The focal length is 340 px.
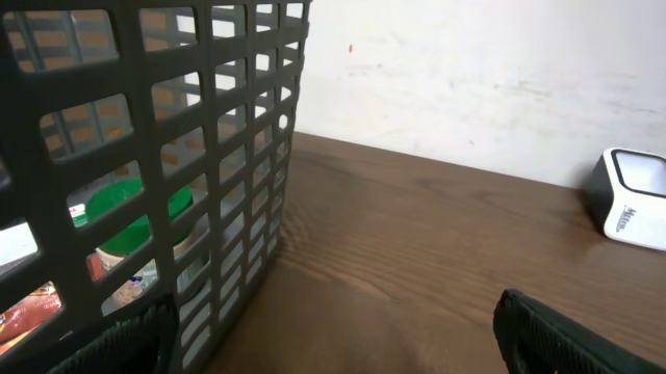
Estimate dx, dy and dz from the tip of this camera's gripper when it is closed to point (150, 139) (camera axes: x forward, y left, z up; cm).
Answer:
(2.1, 6.3, 5.0)

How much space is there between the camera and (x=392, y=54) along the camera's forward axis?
556mm

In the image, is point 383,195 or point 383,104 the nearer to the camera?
point 383,195

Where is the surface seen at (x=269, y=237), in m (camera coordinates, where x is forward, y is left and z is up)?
(0.309, 0.061, -0.046)

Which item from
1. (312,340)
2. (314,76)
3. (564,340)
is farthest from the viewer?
(314,76)

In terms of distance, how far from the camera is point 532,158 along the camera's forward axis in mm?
562

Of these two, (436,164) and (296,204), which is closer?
(296,204)

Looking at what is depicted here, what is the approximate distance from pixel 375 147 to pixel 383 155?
0.039m

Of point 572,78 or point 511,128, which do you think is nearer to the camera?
point 572,78

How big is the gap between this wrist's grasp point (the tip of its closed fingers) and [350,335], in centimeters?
20.6

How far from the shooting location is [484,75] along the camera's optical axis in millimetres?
528

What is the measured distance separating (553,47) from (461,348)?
0.447m

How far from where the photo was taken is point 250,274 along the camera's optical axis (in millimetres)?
292

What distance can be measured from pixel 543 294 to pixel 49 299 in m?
0.426

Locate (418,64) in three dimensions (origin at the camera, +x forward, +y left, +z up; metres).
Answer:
(0.551, -0.136, 0.201)

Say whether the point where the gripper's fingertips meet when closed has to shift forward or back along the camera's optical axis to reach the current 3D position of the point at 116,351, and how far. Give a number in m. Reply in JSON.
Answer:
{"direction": "back", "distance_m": 0.025}

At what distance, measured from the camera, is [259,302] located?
0.300m

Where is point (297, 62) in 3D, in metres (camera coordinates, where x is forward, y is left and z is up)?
(0.237, 0.027, 0.088)

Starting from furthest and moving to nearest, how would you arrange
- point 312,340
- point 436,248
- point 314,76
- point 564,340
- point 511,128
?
point 314,76 → point 511,128 → point 436,248 → point 312,340 → point 564,340

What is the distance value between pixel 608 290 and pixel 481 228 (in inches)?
5.48

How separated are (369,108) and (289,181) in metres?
0.218

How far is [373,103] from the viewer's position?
23.76 inches

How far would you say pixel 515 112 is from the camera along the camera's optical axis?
537 mm

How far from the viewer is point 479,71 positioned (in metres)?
0.528

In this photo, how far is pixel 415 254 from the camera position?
37.6cm

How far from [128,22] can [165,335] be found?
0.289ft

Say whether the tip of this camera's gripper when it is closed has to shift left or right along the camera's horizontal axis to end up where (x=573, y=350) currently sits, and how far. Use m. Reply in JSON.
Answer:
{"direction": "right", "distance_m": 0.047}
